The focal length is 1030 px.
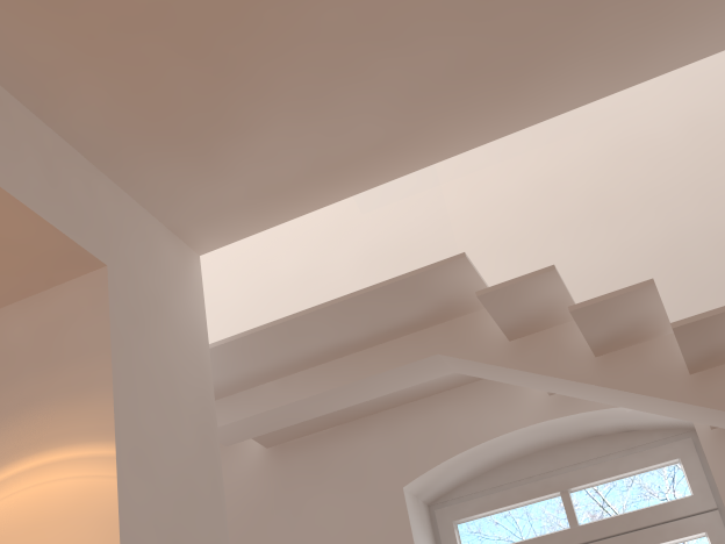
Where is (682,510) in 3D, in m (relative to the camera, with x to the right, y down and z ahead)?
(1.39, 1.04, 4.64)

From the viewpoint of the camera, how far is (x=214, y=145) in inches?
145

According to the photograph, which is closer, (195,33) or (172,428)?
(195,33)

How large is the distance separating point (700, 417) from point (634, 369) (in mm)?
290

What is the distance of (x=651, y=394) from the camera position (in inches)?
153

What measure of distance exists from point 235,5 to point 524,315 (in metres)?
1.67

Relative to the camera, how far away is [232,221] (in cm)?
410

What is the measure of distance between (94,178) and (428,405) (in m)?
2.07

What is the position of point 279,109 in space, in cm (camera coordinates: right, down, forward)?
(-29, -57, 357)

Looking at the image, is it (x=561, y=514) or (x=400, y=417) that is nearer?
(x=400, y=417)

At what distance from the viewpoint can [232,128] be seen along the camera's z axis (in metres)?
3.61

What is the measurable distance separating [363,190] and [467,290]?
0.57 metres

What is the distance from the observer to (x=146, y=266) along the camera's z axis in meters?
3.77

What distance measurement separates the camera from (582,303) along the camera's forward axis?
3.64 meters

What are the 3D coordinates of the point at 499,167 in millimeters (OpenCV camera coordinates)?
(701, -537, 5354)

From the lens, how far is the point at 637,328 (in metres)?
3.86

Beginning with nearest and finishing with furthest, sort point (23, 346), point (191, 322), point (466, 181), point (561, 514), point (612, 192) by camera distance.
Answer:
point (23, 346), point (191, 322), point (612, 192), point (466, 181), point (561, 514)

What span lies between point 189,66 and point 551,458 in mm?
2696

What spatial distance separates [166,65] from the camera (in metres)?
3.29

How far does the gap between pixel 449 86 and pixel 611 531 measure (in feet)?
7.39

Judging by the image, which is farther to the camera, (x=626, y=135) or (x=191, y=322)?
(x=626, y=135)

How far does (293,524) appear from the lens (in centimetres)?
495

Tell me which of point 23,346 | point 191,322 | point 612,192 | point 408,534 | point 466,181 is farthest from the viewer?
point 466,181
